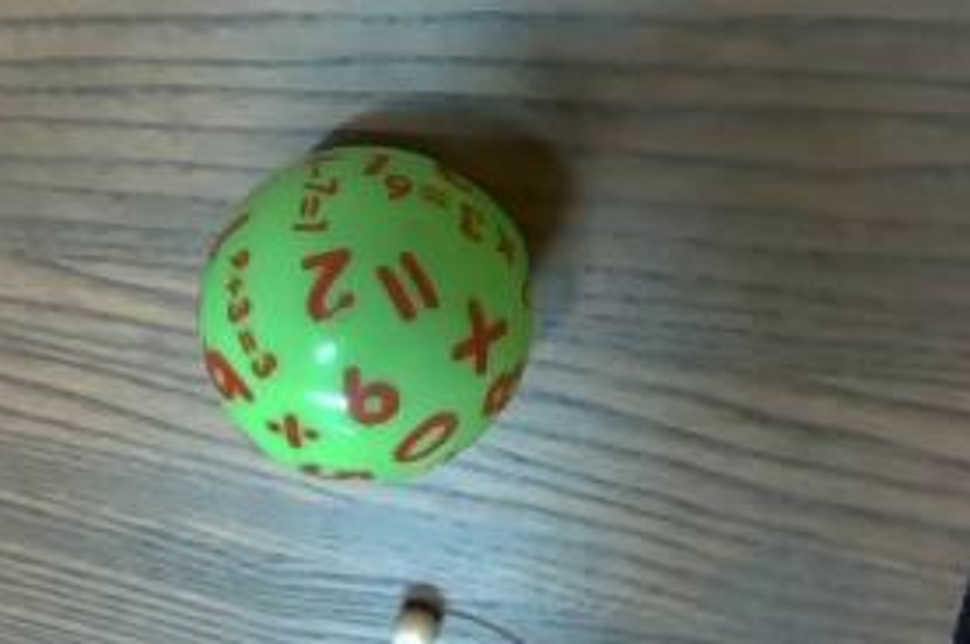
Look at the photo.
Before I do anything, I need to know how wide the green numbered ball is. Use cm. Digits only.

6.0

